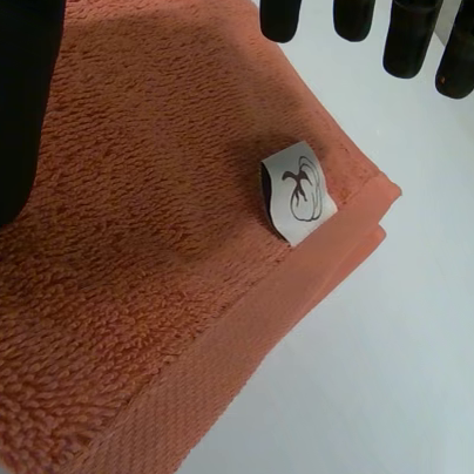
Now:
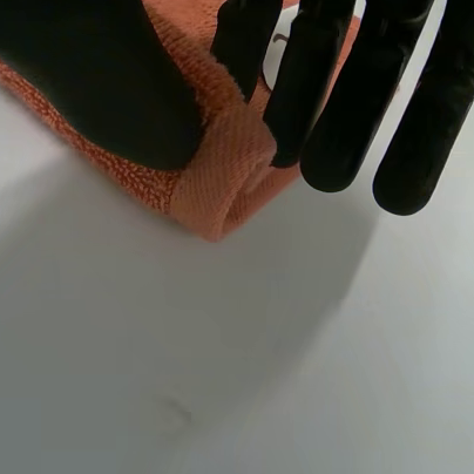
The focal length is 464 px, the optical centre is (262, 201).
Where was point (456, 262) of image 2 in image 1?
[396, 451]
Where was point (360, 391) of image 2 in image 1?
out of view
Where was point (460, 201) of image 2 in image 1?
[411, 365]
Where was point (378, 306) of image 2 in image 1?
out of view
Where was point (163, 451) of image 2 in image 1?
out of view
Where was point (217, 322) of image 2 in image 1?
out of view
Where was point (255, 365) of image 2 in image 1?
out of view
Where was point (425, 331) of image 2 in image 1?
out of view
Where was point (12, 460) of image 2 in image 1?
out of view
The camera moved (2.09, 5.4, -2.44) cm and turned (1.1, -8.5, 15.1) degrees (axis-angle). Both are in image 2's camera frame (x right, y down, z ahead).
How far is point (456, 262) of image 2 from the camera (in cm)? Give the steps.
Same point in image 1: (396, 451)
Lens distortion: small
Corrected for the turn = (396, 451) rotated by (-1.1, 8.5, -15.1) degrees = (544, 423)
Parallax in y = 423 − 262 = 161 px
Pixels from centre = 423 − 201 = 222 px
Depth = (focal length × move down − pixels from centre × move ahead) ÷ parallax = (464 × 5.4 − 222 × (-2.44)) ÷ 161 = (2505.6 − (-541.68)) ÷ 161 = 3047.28 ÷ 161 = 18.9 cm
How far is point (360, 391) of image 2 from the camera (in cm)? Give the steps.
Same point in image 1: out of view, so can't triangulate
Depth by eye ≈ 13.3 cm
